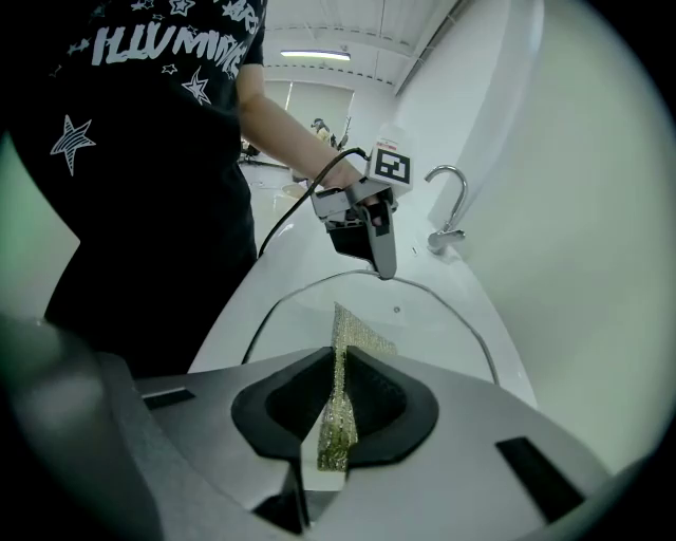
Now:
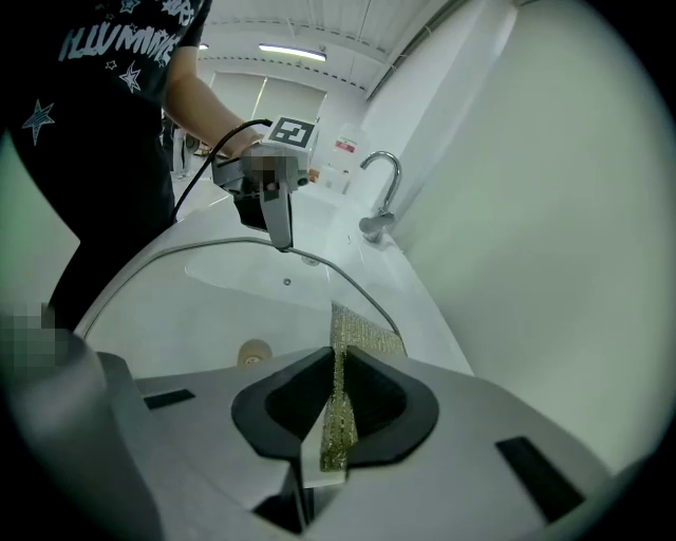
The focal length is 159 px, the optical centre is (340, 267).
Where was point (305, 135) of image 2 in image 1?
[406, 170]
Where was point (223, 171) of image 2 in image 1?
[324, 202]
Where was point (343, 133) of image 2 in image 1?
[383, 134]
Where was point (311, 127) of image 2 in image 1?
[406, 159]
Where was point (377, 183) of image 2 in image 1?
[434, 190]
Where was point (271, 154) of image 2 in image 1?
[380, 190]
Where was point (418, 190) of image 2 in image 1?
[473, 196]
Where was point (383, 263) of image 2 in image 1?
[451, 277]
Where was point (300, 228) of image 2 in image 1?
hidden
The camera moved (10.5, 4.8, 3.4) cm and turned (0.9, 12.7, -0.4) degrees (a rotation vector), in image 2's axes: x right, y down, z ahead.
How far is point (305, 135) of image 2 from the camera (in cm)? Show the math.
Match in image 1: (406, 170)
Lens distortion: too large to triangulate
Estimated depth ≈ 19.1 cm
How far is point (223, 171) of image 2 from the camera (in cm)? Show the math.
Match in image 1: (324, 202)
Lens distortion: too large to triangulate
Estimated depth ≈ 18.0 cm
